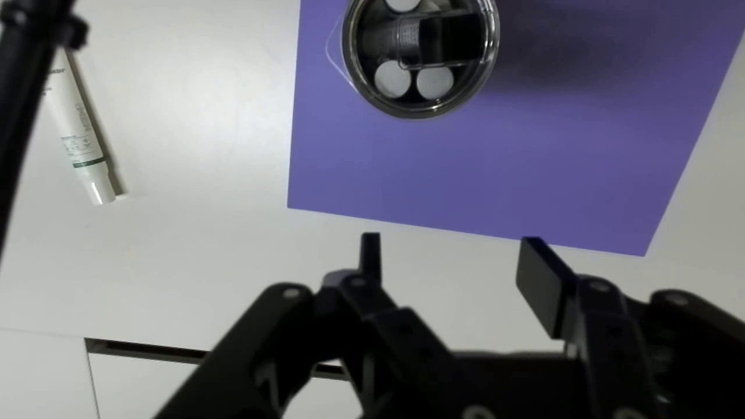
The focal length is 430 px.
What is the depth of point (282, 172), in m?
0.370
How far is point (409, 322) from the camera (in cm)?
9.8
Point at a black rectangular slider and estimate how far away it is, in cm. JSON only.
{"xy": [451, 38], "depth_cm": 23.6}
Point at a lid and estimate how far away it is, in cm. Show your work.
Location: (419, 110)
Edge pixels: (344, 59), (495, 59)
Apparent size = 495 - 344 = 151 px
True size ≈ 8.4 cm
Distance from the camera = focal length · true size / apparent size = 430 · 8.4 / 151 = 23.9 cm
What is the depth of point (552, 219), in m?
0.384
